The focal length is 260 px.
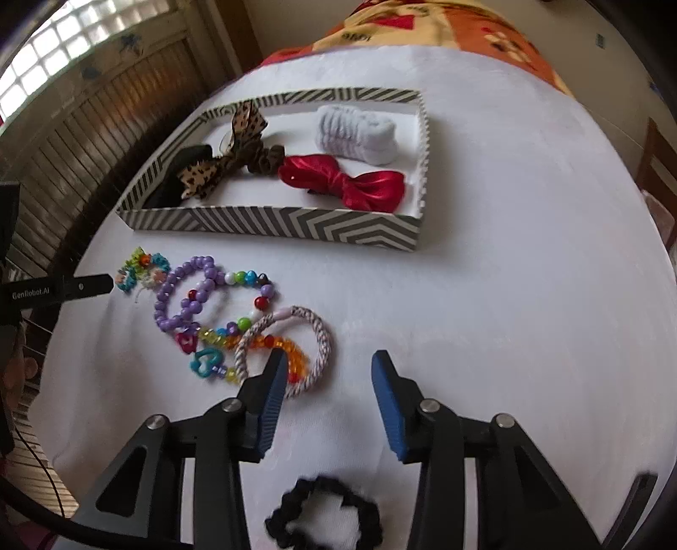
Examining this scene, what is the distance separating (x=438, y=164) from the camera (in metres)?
0.21

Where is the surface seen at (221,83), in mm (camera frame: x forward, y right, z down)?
(519, -304, -585)

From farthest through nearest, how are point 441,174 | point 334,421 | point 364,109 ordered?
point 364,109 → point 441,174 → point 334,421

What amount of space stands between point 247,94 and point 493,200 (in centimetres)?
41.0

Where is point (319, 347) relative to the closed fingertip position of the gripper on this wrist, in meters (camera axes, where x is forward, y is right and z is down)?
(0.021, -0.006, -0.002)

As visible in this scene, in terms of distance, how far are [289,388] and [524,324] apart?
0.16 m

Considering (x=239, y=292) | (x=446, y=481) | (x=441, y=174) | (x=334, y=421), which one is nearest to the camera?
(x=446, y=481)

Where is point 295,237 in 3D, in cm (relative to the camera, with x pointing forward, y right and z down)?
(19.4, -2.4, -3.9)

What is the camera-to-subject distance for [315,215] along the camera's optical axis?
6.34 inches

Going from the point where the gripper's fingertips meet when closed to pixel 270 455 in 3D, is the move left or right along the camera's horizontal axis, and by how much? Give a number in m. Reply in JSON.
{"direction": "left", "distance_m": 0.035}

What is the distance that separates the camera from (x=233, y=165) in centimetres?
22.7

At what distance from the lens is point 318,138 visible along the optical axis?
0.22m

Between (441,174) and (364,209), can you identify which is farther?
(441,174)

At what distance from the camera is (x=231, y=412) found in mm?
73

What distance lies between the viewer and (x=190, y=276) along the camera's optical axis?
196 mm

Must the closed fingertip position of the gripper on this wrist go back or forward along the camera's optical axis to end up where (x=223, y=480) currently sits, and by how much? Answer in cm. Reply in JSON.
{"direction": "back", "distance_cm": 8.3}

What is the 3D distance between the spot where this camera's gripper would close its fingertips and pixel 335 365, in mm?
21

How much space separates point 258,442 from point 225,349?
0.11 m

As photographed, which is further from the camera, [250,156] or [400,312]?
[250,156]

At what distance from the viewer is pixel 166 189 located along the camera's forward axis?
0.732 feet

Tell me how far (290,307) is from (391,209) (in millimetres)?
103

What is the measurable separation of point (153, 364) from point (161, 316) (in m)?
0.04

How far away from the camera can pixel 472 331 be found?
0.465 feet

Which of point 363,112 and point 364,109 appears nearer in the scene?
point 363,112

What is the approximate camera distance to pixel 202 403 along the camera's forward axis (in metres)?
0.15

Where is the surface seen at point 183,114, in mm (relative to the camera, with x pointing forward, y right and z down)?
(458, -358, -432)

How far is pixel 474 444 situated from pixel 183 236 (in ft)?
0.87
